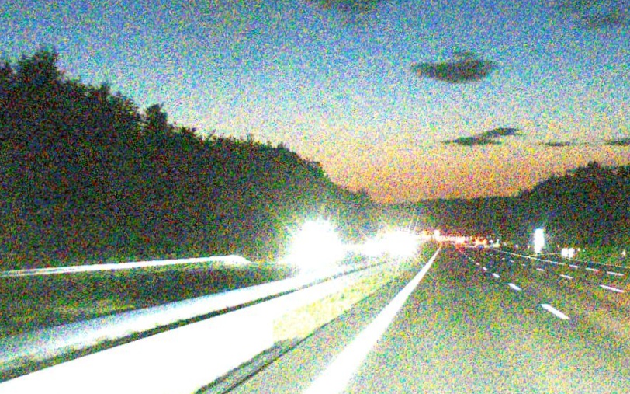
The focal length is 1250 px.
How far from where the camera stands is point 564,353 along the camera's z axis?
1789 cm

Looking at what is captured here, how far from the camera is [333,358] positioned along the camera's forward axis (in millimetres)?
16986

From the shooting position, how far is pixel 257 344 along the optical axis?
1898 centimetres

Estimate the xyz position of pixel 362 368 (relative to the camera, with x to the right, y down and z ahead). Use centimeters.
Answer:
(60, 206, 1579)

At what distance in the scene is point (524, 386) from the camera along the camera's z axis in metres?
13.6

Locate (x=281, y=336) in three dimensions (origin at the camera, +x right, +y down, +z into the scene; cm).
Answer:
(-55, 221, 2112)

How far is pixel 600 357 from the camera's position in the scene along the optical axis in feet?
56.1

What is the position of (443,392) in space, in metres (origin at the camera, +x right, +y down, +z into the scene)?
(1.34, 1.96, 13.07)

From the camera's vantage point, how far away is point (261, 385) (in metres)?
13.9

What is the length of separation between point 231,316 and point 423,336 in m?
6.32

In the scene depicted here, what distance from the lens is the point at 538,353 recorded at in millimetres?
17897

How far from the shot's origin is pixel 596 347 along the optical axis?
18.7 meters

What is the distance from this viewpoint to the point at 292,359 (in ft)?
55.8
